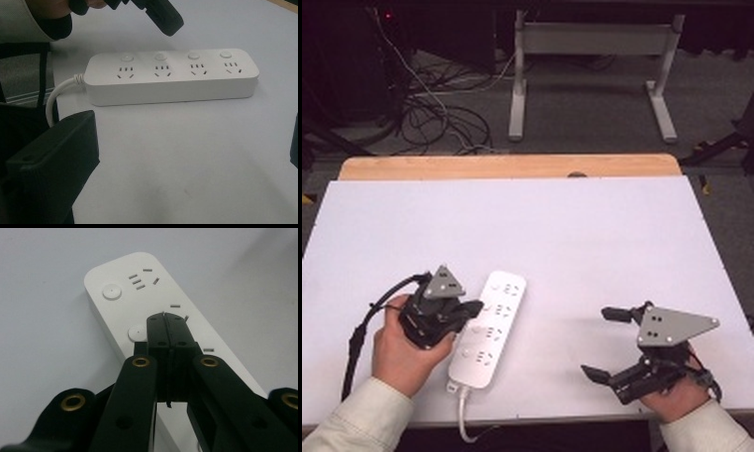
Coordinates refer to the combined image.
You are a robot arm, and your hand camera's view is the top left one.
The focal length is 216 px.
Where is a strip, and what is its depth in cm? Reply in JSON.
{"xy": [171, 79], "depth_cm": 23.7}
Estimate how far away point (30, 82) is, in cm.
114.7
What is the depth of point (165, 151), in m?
0.204
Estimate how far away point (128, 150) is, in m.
0.204
